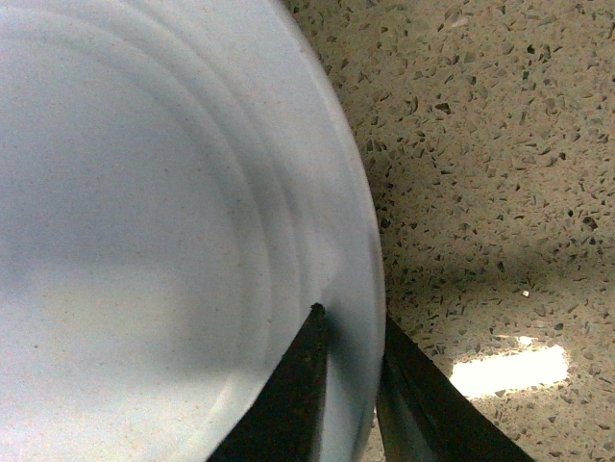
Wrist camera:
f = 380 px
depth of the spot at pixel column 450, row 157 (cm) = 10
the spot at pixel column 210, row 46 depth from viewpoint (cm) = 9
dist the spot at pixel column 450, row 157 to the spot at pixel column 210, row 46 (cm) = 7
